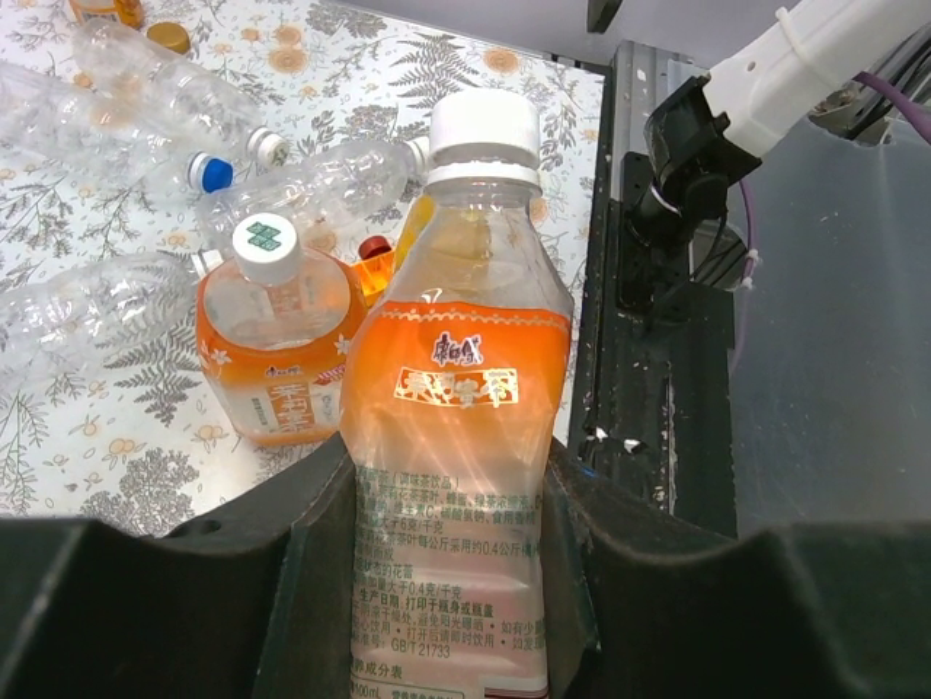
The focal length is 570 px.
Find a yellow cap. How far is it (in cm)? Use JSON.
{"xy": [169, 35], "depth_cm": 57.9}
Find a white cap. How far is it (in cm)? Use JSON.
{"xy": [266, 248], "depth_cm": 25.9}
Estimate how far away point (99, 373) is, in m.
0.425
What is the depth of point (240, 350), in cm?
29.2
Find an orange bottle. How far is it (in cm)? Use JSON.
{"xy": [457, 360], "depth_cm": 10.9}
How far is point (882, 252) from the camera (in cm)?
61.1
